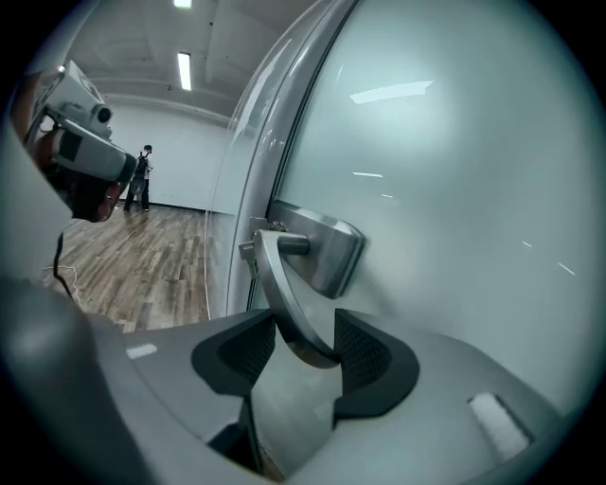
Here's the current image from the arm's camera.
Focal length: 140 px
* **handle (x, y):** (283, 283)
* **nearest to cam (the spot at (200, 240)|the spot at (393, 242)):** the spot at (393, 242)
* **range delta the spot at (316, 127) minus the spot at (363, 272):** 53 mm
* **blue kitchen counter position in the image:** no blue kitchen counter visible
